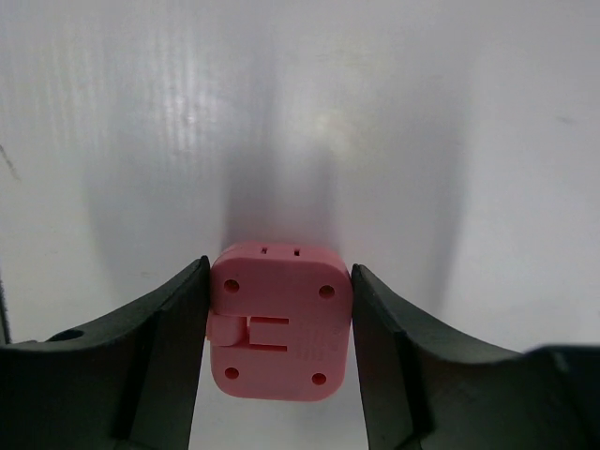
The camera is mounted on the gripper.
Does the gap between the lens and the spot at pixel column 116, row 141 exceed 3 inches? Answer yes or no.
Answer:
Yes.
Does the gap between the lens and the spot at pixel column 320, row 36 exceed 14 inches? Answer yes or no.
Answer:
No.
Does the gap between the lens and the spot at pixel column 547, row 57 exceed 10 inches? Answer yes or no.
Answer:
No.
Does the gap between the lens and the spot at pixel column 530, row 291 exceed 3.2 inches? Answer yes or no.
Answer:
Yes.
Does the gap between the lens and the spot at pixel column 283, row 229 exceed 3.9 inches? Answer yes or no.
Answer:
Yes.
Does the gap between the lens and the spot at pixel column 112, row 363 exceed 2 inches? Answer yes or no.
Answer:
Yes.
